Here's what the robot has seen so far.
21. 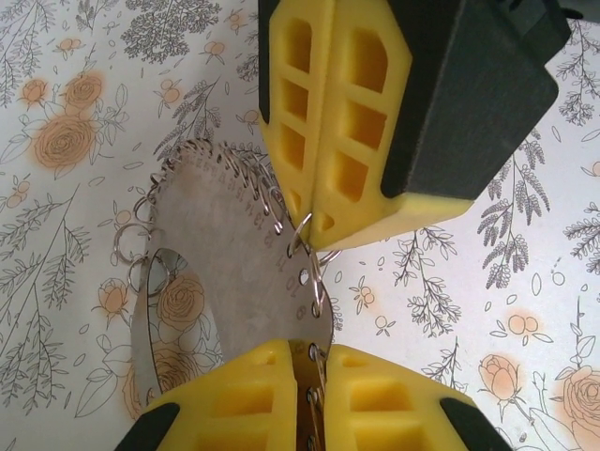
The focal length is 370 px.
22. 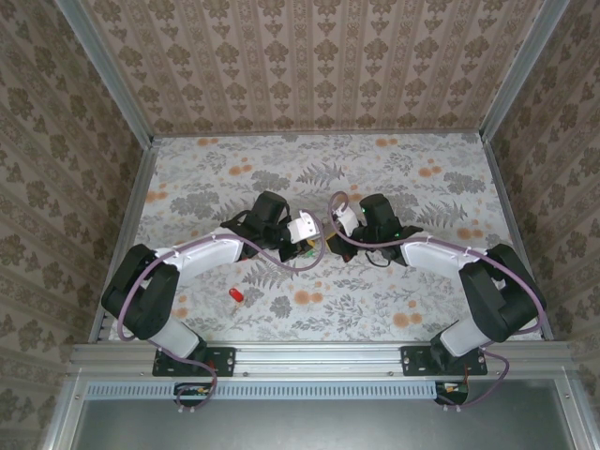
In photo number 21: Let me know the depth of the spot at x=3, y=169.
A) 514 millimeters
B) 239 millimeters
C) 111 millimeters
B)
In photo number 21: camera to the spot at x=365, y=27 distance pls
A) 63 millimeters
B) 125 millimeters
A)
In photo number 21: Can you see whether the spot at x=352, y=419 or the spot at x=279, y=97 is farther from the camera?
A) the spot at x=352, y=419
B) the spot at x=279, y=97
B)
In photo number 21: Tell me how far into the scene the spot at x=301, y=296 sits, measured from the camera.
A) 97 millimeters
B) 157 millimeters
A)
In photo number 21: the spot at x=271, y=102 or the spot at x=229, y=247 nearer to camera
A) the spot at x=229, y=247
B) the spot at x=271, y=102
B)
